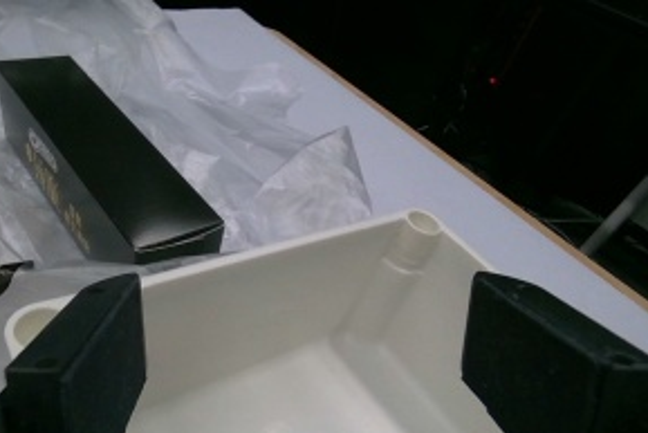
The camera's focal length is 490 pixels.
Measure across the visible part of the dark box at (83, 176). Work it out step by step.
Physical size ≈ 6.3 cm
Edges: (53, 206), (135, 129)
Size in pixels = sqrt((135 - 53)^2 + (206 - 129)^2) = 112 px
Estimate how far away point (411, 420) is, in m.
0.25
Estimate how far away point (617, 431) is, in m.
0.07
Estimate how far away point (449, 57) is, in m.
1.84
